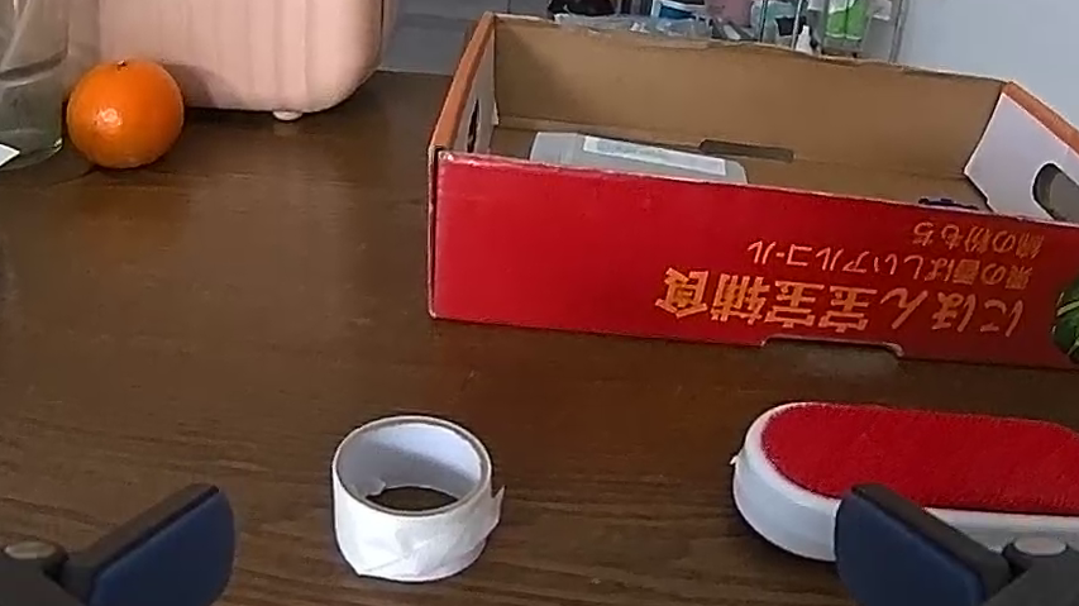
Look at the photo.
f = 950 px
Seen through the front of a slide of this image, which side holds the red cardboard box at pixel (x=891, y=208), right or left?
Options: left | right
right
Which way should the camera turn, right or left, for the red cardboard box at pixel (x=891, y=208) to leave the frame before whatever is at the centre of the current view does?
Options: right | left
left
